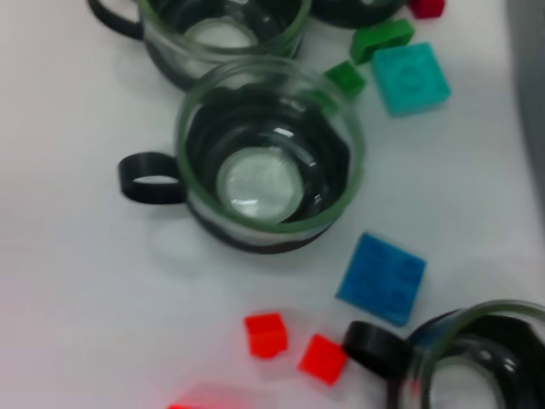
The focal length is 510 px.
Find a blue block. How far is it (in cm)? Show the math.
Location: (382, 278)
Endpoints: (349, 263), (415, 295)
Span in the image = √((415 − 349)² + (295 − 263)²) = 73 px
Real span ≈ 3.2 cm
Depth = focal length × real span ÷ span in the image = 510 × 3.2 ÷ 73 = 22.4 cm
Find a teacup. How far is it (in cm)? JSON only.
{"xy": [268, 153], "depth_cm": 24.6}
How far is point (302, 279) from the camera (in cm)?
23.0
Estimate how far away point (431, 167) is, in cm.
26.0
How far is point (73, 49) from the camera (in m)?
0.25
